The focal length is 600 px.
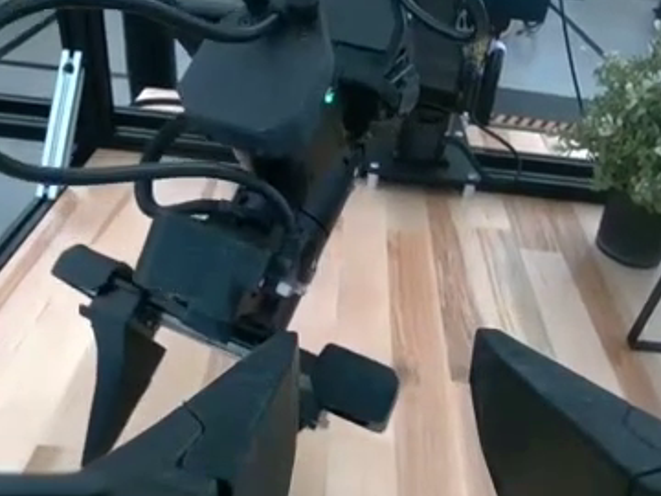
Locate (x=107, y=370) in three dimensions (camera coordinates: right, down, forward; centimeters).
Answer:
(-10.9, 6.0, 28.8)

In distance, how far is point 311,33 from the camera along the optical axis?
24.0 cm

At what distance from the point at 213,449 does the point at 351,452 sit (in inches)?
13.24

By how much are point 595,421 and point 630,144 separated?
484 millimetres

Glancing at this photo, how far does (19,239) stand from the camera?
0.53 meters

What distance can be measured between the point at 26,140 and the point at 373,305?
0.45m

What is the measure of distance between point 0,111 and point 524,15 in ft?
2.61

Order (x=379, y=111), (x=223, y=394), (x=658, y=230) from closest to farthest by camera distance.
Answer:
(x=223, y=394), (x=379, y=111), (x=658, y=230)

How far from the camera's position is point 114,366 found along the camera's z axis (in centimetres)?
28.7

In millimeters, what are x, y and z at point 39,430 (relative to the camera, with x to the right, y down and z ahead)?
(-184, 115, 370)

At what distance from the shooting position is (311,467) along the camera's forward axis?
1.204 ft

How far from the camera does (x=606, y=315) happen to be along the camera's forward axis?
1.704 feet

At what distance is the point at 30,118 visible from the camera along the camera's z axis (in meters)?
0.68

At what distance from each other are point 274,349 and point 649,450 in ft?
0.18

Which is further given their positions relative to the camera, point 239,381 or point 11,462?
point 11,462

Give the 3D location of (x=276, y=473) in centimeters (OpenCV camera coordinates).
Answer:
(-0.8, 3.3, 8.6)

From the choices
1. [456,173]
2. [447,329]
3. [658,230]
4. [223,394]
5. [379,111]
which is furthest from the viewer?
[456,173]

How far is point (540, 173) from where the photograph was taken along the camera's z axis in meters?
0.69

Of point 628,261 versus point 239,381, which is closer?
point 239,381

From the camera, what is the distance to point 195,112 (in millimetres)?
233

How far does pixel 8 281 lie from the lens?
48.2cm

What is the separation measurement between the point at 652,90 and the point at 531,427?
487 mm

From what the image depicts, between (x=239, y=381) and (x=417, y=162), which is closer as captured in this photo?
(x=239, y=381)
